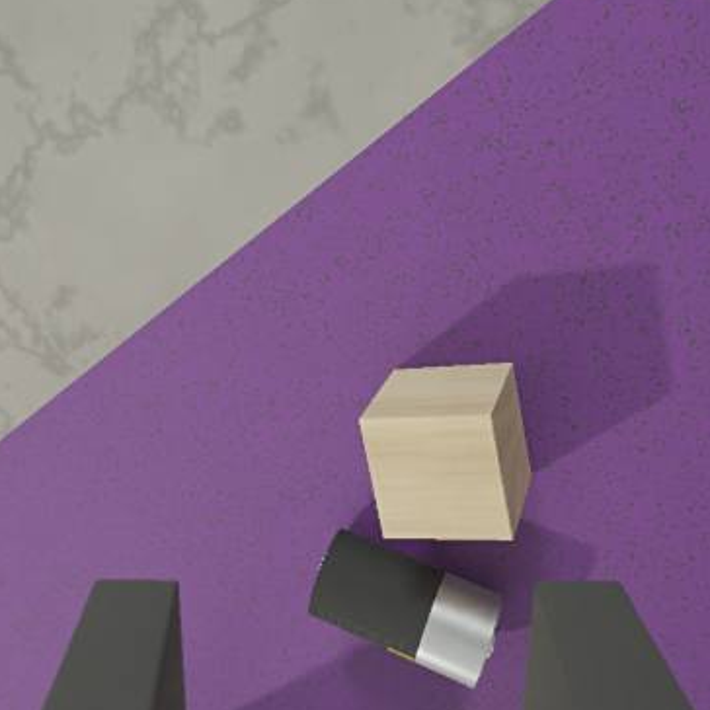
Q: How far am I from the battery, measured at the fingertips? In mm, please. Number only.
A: 176
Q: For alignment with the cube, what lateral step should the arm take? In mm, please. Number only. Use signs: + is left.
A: -30
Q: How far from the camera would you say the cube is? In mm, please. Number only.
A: 227
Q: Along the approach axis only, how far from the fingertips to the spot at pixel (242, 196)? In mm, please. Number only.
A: 184
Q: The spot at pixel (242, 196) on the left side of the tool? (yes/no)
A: Yes.
